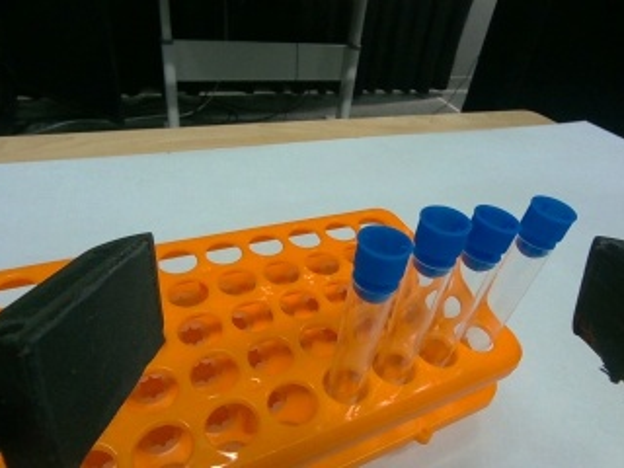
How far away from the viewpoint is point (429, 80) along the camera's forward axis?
259.3 centimetres

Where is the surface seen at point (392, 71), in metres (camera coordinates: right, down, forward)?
(0.473, -0.951, 2.453)

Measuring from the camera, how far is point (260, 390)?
157mm

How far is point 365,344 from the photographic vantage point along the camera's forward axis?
14.1 cm

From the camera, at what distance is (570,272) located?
0.32 metres

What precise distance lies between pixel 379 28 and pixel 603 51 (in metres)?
1.42

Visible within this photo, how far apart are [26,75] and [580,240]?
200.7cm

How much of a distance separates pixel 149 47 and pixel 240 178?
75.68 inches

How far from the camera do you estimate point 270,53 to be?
1.71m

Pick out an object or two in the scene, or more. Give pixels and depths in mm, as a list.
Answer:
- tubes (441,242): 126 mm

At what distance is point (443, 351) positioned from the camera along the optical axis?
0.572 feet

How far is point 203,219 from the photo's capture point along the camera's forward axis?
1.045ft

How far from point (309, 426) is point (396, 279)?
65mm

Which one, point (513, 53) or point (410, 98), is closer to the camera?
point (513, 53)

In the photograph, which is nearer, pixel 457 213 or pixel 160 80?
pixel 457 213

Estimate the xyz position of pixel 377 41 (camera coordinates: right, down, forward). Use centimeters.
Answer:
(35.9, -105.4, 230.6)

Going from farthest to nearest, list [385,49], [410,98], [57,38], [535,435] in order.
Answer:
[410,98] > [385,49] > [57,38] > [535,435]

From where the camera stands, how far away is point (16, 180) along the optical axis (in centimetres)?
32.9
